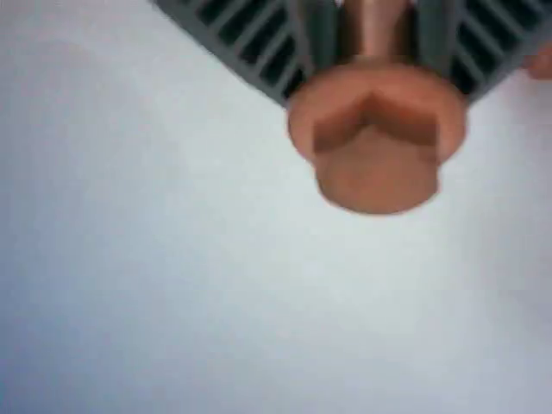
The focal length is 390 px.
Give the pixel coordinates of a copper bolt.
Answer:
(375, 142)

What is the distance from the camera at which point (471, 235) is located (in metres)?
0.168

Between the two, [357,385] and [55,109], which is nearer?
[55,109]

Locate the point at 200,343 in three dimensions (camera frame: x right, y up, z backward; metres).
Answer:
(-0.033, -0.072, -0.199)

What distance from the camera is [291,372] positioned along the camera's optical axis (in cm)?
21.0

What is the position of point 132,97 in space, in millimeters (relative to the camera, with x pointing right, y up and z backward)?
(-46, 36, -136)

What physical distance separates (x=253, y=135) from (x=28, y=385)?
0.617ft

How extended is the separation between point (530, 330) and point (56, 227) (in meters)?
0.228

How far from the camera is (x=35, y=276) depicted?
6.89 inches

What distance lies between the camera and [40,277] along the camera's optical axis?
0.175 m

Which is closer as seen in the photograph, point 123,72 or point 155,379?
point 123,72

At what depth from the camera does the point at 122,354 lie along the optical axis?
20.1 centimetres

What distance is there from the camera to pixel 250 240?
0.548 ft

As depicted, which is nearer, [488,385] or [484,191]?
[484,191]

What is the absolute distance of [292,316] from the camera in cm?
19.0

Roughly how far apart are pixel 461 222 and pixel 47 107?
16.5 cm

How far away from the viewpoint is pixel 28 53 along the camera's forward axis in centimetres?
12.7

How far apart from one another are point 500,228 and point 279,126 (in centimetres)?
10.4
